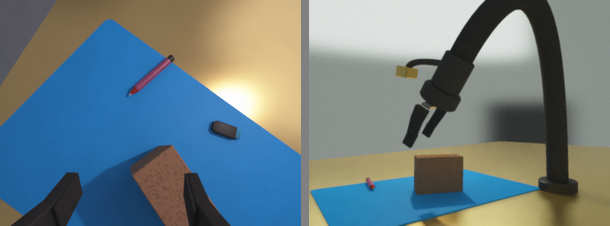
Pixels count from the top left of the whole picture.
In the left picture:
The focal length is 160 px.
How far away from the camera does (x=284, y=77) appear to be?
0.313 m

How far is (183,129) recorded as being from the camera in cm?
26.1

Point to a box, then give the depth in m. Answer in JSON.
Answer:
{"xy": [163, 184], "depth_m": 0.164}

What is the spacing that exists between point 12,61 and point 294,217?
157.9 centimetres

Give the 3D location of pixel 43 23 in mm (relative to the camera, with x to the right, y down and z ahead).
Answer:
(-174, -145, 267)

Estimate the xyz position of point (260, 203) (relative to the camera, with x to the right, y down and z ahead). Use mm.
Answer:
(170, 139, 254)

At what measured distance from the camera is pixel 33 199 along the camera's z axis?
213mm

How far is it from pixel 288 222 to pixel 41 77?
1.436 feet

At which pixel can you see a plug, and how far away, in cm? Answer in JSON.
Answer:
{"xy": [226, 130], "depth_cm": 26.3}

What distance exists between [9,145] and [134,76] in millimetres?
201

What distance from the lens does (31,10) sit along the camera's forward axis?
124.8 centimetres

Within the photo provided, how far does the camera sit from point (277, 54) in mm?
322

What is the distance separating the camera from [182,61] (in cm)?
28.9

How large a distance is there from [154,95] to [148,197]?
0.502ft

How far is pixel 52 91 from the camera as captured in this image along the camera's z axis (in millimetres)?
244

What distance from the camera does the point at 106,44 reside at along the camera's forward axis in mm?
272

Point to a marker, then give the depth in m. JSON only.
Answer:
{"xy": [152, 74], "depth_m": 0.260}

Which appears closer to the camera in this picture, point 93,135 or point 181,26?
point 93,135

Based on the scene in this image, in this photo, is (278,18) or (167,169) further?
(278,18)

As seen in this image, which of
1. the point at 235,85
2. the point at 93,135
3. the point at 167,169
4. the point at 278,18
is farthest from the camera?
the point at 278,18
